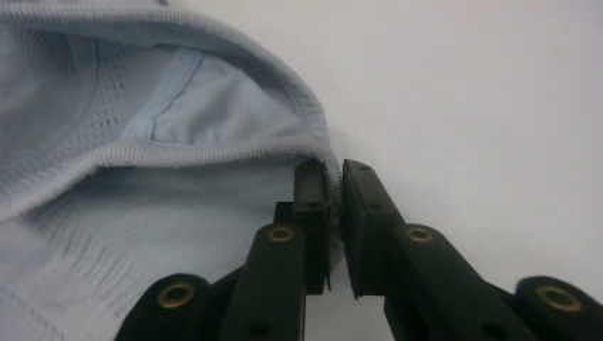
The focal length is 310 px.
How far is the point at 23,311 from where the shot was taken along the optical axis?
0.12 meters

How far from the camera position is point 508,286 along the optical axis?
15.0cm

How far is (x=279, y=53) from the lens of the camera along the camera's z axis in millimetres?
210

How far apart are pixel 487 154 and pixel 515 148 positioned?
0.067ft

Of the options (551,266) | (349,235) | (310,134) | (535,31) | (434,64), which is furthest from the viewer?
(535,31)

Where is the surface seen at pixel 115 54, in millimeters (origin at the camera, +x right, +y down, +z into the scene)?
(-95, -59, 158)

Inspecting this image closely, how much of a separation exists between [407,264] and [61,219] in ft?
0.48

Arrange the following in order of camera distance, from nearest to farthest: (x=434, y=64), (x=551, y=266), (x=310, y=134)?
1. (x=310, y=134)
2. (x=551, y=266)
3. (x=434, y=64)

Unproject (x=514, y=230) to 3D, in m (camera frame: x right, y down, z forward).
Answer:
(0.113, 0.032, 0.163)

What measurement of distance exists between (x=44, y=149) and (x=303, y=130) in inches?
4.87

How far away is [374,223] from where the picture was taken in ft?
0.25

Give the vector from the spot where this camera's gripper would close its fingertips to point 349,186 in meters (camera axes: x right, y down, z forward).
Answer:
(0.006, -0.001, -0.017)

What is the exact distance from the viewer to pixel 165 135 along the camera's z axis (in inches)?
5.62

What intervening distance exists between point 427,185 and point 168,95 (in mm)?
145

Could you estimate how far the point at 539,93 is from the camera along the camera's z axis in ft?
0.69

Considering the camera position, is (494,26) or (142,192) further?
(494,26)

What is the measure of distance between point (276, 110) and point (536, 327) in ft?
0.38

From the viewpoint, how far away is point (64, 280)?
4.89 inches

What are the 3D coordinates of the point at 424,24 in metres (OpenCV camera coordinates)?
(0.094, -0.111, 0.234)

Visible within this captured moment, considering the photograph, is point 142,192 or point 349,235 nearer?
point 349,235

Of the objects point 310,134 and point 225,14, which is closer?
point 310,134

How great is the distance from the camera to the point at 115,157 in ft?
0.36

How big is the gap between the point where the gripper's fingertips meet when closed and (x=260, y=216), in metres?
0.04

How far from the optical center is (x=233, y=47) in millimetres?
140

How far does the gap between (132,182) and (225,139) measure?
0.153ft

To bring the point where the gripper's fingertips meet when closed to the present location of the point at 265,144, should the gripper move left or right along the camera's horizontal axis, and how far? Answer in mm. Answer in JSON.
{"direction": "left", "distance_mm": 21}

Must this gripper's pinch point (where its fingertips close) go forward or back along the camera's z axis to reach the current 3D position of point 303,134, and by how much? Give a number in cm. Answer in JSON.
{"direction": "forward", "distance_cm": 1.9}
